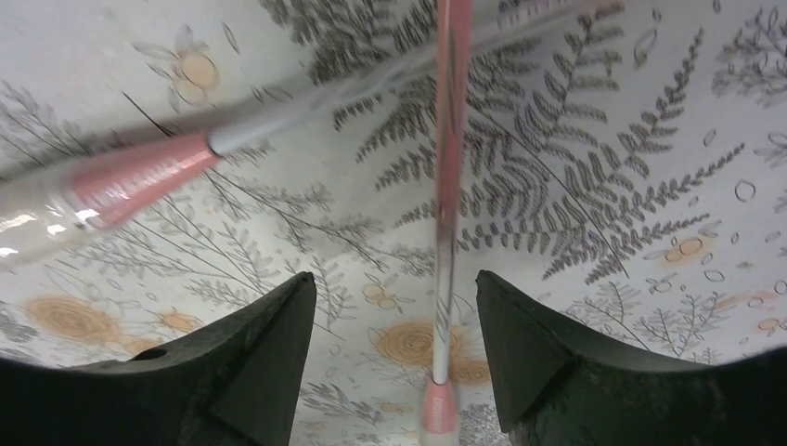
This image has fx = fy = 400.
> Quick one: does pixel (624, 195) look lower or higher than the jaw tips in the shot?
Pixel (624, 195) is higher in the shot.
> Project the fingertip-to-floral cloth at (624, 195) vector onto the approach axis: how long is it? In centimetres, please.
The axial distance from the jaws to the floral cloth at (624, 195) is 1.3 centimeters.
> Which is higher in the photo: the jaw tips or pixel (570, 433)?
The jaw tips are higher in the photo.
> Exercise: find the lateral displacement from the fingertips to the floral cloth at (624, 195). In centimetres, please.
The lateral move that lines the hand up with the floral cloth at (624, 195) is 7.8 centimeters to the right.
